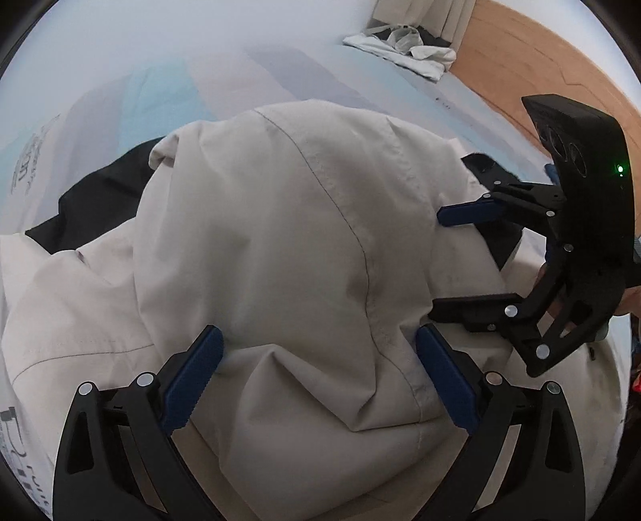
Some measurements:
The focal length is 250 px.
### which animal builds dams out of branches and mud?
a beaver

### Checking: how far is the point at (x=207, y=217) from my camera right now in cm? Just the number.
11.0

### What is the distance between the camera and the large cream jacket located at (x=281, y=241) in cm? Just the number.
11.0

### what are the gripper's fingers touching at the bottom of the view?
cream-coloured fabric

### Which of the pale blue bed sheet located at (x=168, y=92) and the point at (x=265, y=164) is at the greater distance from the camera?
pale blue bed sheet located at (x=168, y=92)

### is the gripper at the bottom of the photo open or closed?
open

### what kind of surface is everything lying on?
a bed with a pale striped sheet

